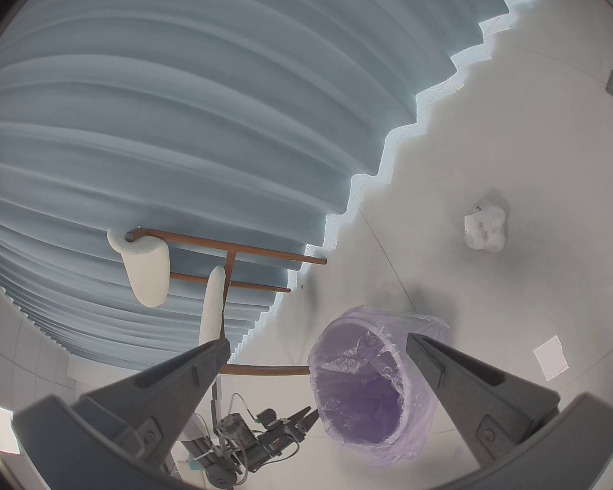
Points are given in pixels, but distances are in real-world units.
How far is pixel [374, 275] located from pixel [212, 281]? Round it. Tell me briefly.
roughly 20 inches
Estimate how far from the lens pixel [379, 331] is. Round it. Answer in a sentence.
It's roughly 10 inches from the lens.
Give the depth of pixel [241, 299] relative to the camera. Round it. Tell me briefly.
Looks like 41 inches.
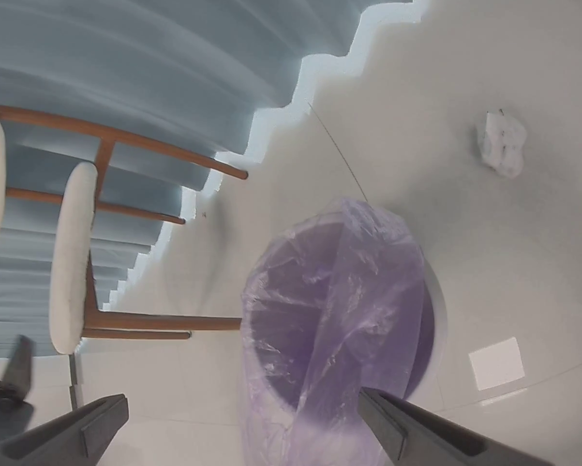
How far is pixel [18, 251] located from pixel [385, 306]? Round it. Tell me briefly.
roughly 44 inches
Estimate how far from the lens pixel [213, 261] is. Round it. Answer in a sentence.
It's roughly 30 inches from the lens.
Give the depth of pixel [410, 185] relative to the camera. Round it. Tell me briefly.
Looks like 18 inches.
